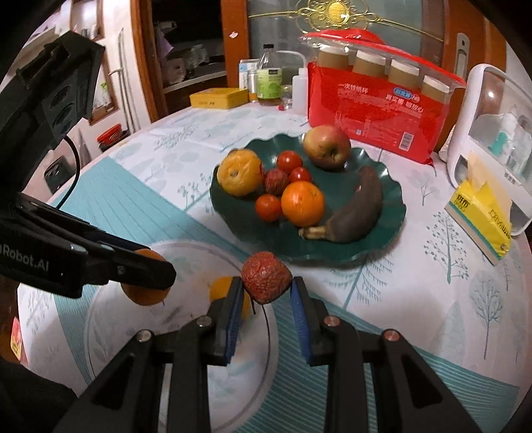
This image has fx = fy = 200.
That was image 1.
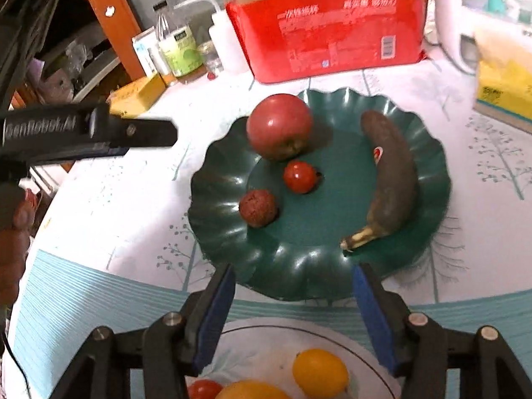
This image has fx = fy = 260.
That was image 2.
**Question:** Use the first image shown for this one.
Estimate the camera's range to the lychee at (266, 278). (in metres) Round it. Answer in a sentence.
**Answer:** It's 0.11m away.

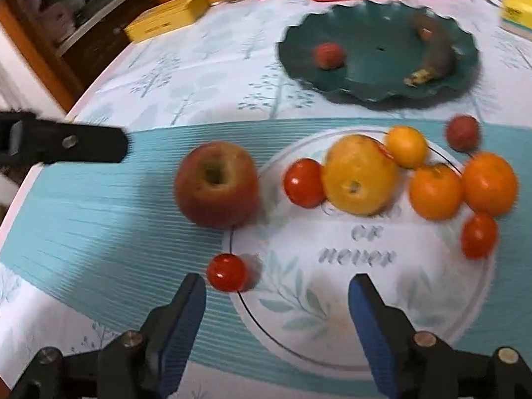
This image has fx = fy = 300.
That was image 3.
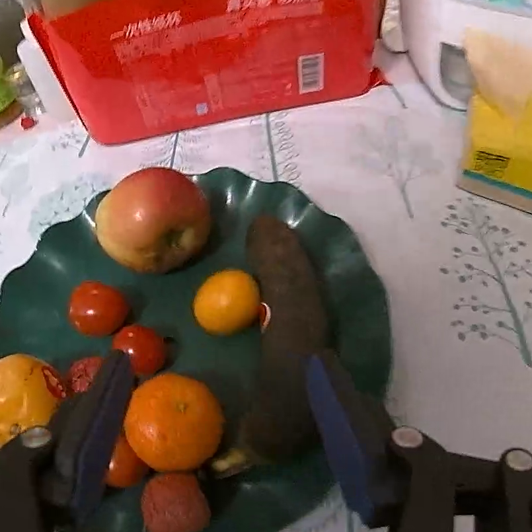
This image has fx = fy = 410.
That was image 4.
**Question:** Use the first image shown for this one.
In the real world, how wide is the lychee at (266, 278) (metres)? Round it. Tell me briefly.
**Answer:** About 0.03m across.

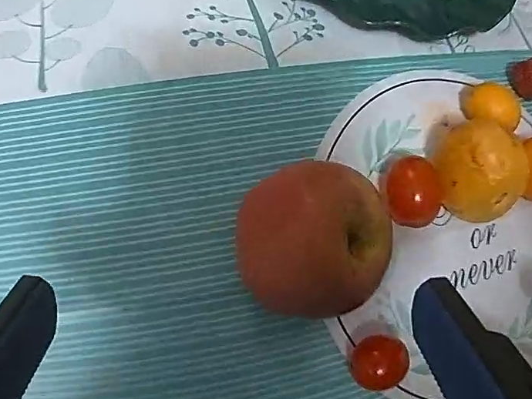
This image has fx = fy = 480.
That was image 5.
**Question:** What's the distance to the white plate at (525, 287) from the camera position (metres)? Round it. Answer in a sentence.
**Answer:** I'd estimate 0.23m.

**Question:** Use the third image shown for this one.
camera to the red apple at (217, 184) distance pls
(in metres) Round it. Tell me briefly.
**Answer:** Approximately 0.20m.

